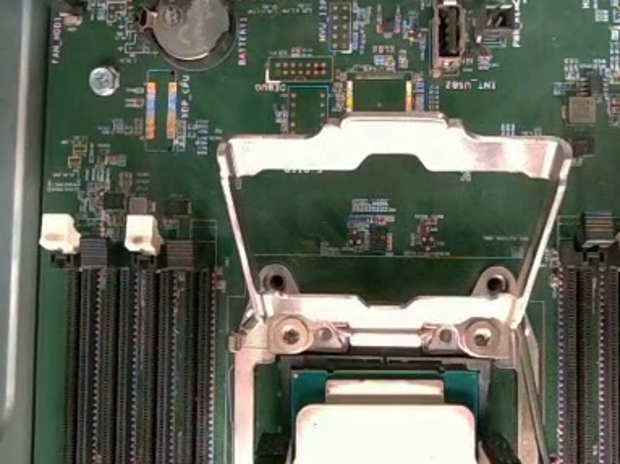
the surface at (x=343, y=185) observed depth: 6.5 inches
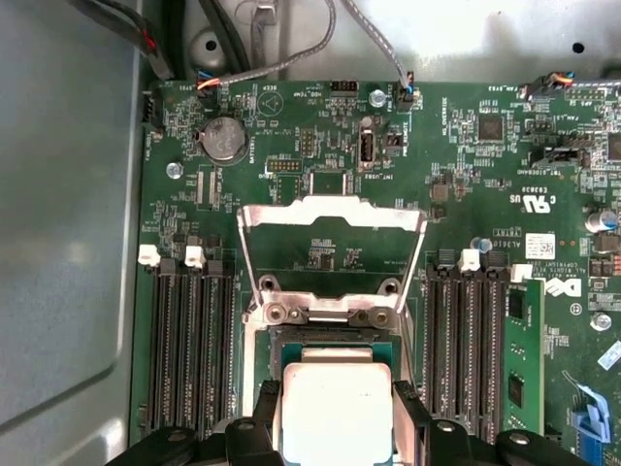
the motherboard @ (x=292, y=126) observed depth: 7.1 inches
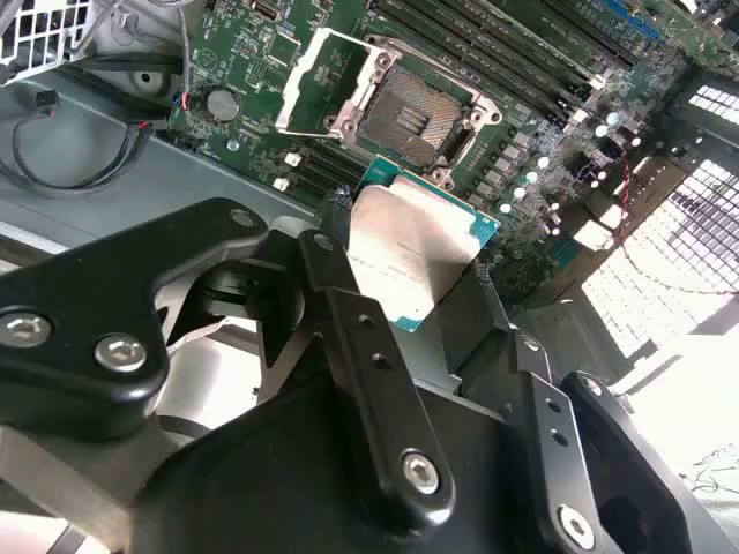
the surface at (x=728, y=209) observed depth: 10.1 inches
